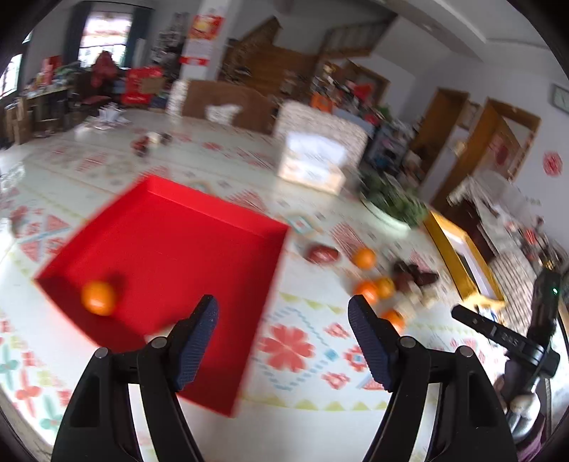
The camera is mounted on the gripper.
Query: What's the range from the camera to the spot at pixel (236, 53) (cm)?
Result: 251.7 cm
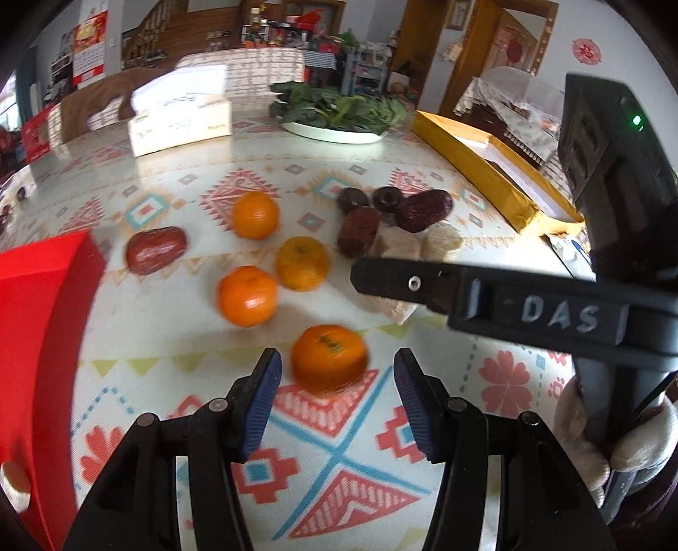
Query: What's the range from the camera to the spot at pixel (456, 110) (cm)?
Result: 140.3 cm
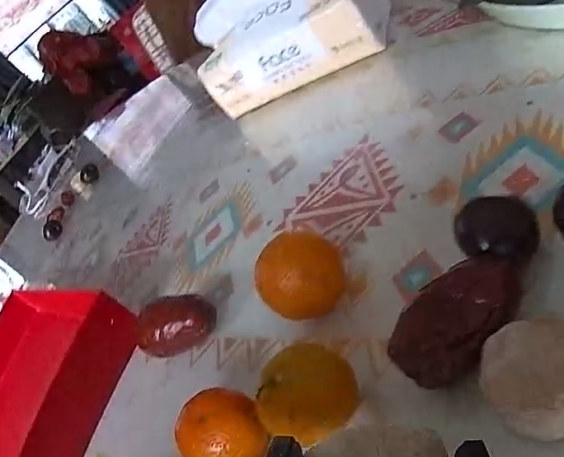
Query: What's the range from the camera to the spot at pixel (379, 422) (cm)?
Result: 15.1 cm
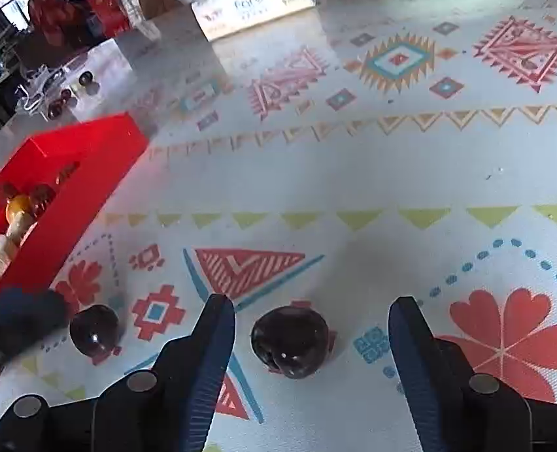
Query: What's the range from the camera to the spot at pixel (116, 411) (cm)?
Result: 6.8 cm
